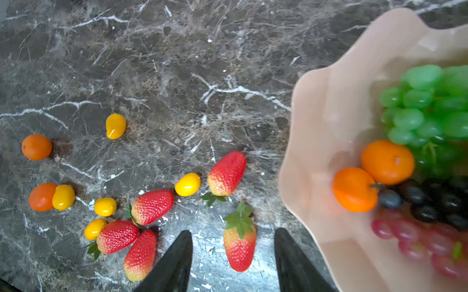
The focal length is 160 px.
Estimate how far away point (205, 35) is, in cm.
26.7
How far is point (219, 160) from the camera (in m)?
0.24
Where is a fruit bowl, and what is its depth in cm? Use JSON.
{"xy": [337, 108], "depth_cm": 18.6}
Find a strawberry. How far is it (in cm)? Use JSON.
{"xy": [140, 257], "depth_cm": 22.2}
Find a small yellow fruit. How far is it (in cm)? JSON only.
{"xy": [187, 186], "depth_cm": 22.3}
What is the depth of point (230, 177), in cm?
20.3
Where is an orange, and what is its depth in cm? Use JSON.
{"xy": [387, 159], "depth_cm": 16.3}
